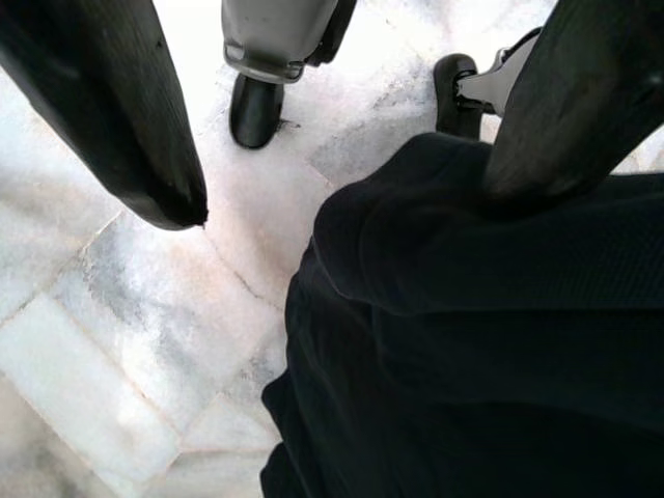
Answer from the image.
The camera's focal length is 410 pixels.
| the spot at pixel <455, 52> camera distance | 63.4 cm. |
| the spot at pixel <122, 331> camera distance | 58.9 cm. |
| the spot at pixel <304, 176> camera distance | 60.8 cm. |
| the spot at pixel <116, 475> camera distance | 61.1 cm. |
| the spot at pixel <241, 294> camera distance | 61.0 cm. |
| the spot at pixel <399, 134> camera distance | 62.9 cm. |
